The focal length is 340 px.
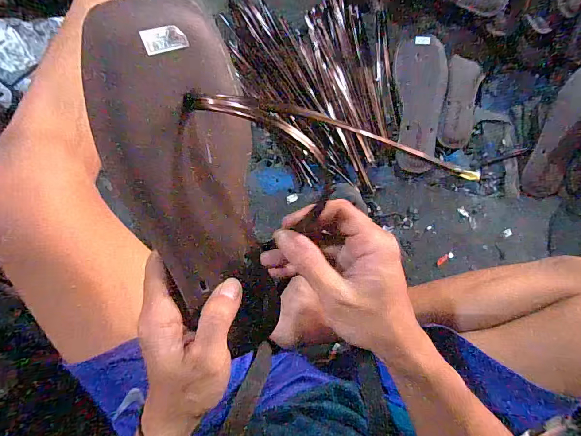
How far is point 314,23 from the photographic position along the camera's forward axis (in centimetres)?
55.5

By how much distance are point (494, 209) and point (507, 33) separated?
29.4 centimetres

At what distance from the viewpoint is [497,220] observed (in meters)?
0.577

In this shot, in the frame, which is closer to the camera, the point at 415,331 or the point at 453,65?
the point at 415,331

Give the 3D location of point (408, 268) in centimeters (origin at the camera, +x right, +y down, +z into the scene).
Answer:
(20.1, 8.6, 56.3)

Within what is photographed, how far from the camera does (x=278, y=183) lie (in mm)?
552

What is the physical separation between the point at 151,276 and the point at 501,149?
0.610m

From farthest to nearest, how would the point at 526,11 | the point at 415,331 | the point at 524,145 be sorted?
the point at 524,145 > the point at 526,11 > the point at 415,331

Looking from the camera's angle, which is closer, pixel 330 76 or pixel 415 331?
pixel 415 331

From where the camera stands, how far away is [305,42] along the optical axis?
1.826ft

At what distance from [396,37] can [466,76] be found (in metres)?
0.139

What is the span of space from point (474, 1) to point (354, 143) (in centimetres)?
29.2

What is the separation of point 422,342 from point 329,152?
364 millimetres

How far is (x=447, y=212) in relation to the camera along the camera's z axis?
57.5 centimetres

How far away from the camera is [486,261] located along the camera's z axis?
1.904 ft

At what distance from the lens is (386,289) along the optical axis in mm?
238

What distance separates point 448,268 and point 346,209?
40.8cm

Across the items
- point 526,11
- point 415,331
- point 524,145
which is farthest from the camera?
point 524,145

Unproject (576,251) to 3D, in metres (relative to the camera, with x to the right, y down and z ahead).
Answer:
(0.541, 0.063, 0.602)

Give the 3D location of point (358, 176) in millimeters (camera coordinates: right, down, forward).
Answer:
(112, -68, 555)

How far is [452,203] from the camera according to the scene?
0.577 m

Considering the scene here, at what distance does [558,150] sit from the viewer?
566 millimetres

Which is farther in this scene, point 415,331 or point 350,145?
point 350,145
